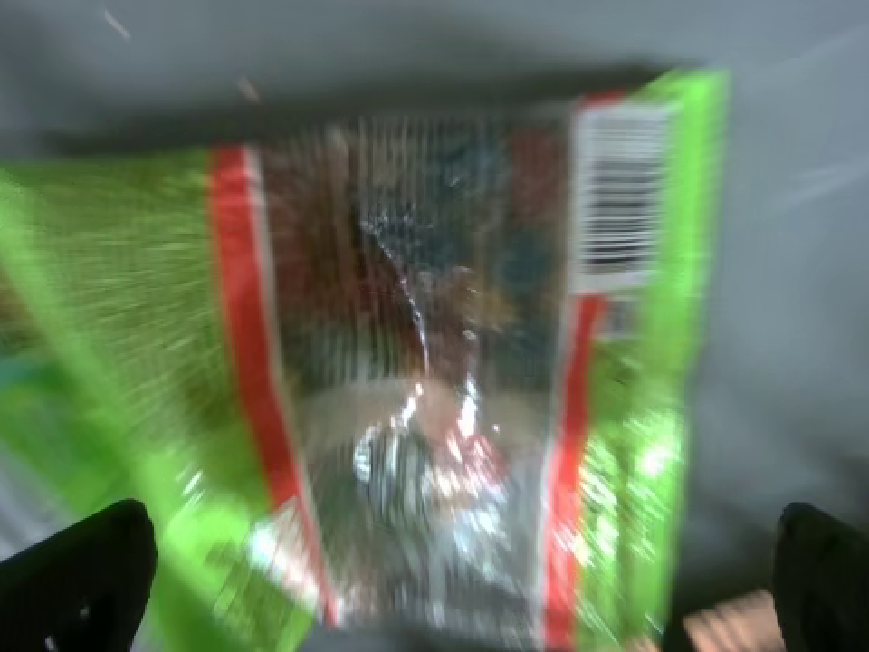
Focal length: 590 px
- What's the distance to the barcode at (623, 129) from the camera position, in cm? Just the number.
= 12.5
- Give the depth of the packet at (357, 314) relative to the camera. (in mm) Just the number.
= 140
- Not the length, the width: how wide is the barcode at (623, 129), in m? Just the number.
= 0.019
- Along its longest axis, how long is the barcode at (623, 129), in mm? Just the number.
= 40
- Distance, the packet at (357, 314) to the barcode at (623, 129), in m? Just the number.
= 0.072
